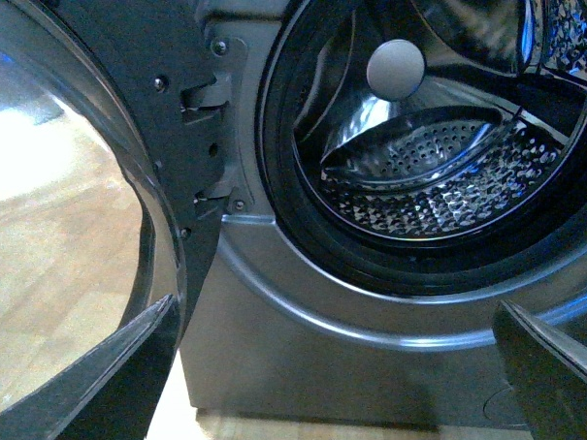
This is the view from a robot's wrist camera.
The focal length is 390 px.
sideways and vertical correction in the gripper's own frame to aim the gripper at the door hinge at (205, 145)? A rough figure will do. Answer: Move the gripper 9 cm to the left and 3 cm down.
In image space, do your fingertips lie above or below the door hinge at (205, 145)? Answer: The fingertips appear below the door hinge at (205, 145) in the image.
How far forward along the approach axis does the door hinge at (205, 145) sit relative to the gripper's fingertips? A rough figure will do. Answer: Estimated 24 cm.
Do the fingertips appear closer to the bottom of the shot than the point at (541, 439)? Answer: No.
